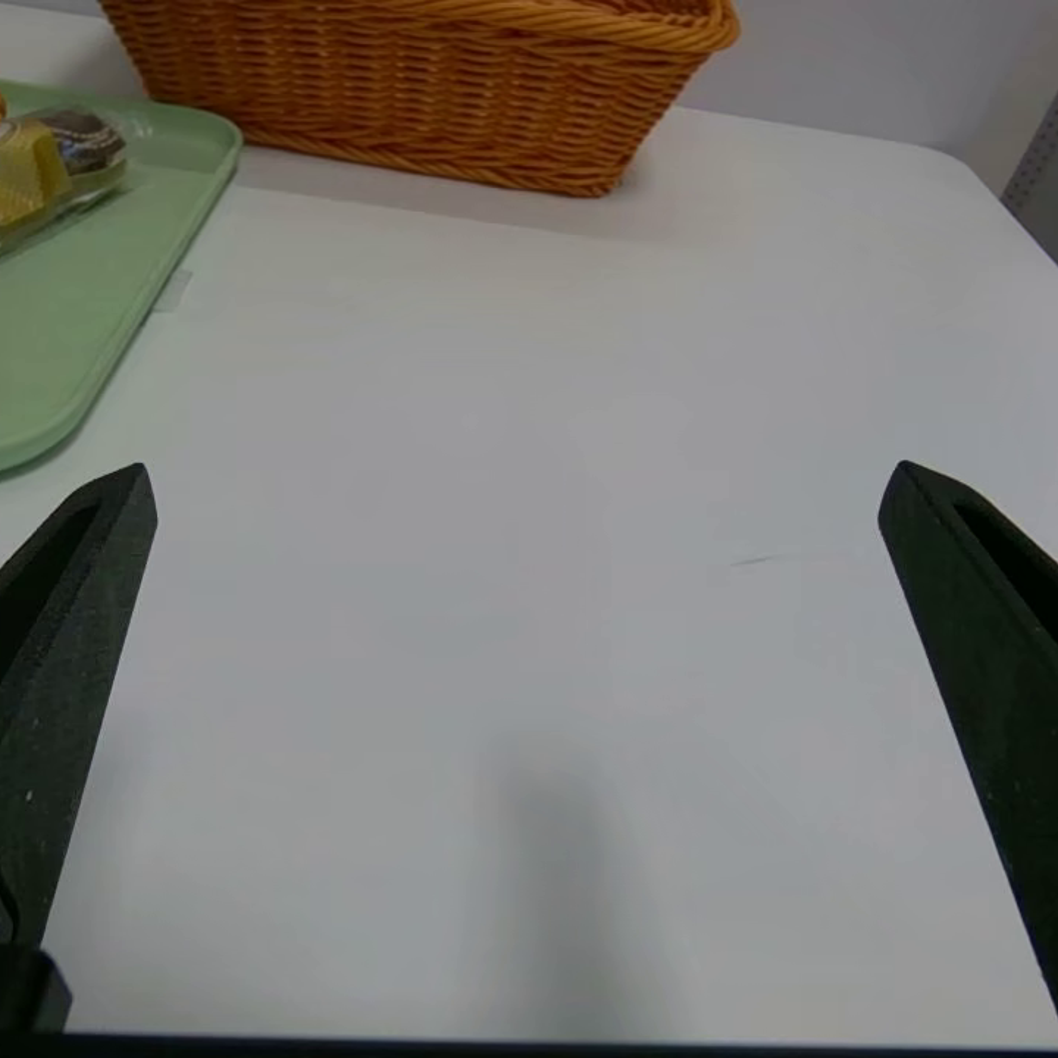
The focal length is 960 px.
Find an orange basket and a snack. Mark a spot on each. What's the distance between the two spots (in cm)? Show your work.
Orange basket: at (506, 93), depth ≈ 40.9 cm
Snack: at (16, 174), depth ≈ 33.8 cm
Difference in the image plane ≈ 19.0 cm
Depth difference = 40.9 - 33.8 = 7.1 cm
Straight-line distance = sqrt(difference in the image plane^2 + depth difference^2) = sqrt(19.0^2 + 7.1^2) = 20.3 cm
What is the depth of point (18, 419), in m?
0.280
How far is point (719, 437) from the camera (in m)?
0.322
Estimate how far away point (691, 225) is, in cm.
44.7
